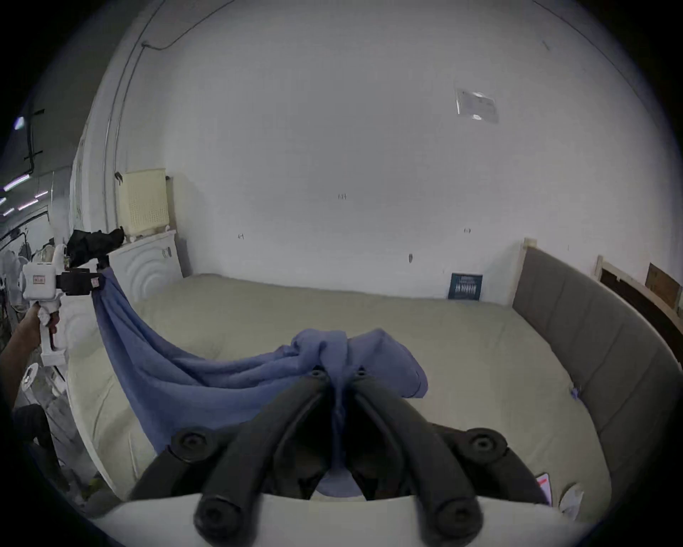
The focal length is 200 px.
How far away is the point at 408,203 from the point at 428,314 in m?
0.502

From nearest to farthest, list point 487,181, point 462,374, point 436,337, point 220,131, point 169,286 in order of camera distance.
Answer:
1. point 462,374
2. point 436,337
3. point 487,181
4. point 220,131
5. point 169,286

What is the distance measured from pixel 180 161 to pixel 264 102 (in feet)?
2.744

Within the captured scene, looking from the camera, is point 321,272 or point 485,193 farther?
point 321,272

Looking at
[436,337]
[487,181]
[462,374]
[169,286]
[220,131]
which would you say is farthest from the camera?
[169,286]

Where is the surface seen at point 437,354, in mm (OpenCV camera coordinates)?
(301, 255, 561)

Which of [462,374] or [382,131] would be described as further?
[382,131]

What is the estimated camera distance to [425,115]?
2.263 feet

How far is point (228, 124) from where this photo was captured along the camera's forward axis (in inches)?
34.70

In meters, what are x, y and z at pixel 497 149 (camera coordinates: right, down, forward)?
(0.746, -0.593, 0.652)

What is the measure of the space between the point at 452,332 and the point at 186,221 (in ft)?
5.870

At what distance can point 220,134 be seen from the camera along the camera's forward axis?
91.4cm

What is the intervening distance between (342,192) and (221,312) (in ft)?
2.579

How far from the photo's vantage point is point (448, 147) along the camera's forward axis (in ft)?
2.371

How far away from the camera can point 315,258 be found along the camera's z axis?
1.057 m

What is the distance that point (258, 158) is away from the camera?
3.063 ft

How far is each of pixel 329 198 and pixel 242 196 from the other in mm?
531

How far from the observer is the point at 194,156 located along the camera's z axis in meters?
1.006

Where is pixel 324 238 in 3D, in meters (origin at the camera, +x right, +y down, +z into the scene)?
(-0.088, -0.180, 1.011)

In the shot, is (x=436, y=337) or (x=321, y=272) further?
(x=321, y=272)

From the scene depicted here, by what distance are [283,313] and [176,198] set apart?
134.2 cm

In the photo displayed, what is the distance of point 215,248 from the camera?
121.1 centimetres

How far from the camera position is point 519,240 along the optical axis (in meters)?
0.765
